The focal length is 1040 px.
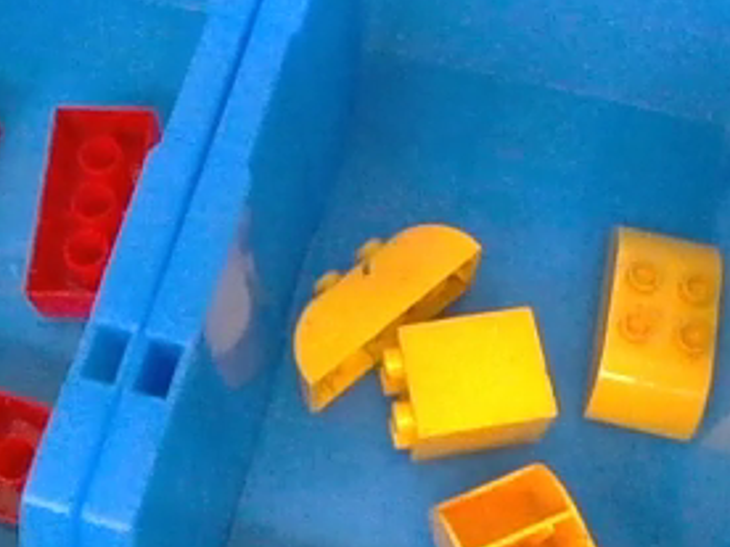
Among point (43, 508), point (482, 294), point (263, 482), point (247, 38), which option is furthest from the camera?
point (482, 294)

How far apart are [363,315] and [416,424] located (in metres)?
0.034

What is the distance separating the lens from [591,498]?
304mm

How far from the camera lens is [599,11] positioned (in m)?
0.316

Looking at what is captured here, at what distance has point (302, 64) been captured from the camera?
0.826 feet

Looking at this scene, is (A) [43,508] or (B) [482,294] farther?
(B) [482,294]

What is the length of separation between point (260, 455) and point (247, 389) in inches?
1.61

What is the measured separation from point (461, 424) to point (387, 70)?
0.447 ft

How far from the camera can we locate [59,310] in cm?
30.7

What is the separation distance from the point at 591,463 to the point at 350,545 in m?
0.075

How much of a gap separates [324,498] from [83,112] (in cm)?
14.0

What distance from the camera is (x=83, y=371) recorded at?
202 millimetres

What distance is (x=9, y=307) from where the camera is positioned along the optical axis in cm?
32.2

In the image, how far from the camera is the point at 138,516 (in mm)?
194

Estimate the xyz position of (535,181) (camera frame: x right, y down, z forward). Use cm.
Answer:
(5.6, -3.1, 34.2)

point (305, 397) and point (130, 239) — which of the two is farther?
point (305, 397)

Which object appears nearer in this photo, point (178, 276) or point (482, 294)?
point (178, 276)

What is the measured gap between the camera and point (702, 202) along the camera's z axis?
1.117 ft

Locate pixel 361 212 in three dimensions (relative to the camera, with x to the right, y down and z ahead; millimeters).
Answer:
(-1, -20, 336)

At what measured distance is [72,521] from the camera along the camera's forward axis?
0.634 feet

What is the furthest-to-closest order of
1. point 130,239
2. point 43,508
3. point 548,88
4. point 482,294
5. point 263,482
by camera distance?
1. point 548,88
2. point 482,294
3. point 263,482
4. point 130,239
5. point 43,508

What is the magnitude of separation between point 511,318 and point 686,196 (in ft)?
0.299

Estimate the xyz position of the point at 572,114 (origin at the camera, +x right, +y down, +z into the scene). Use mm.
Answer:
(71, -54, 352)
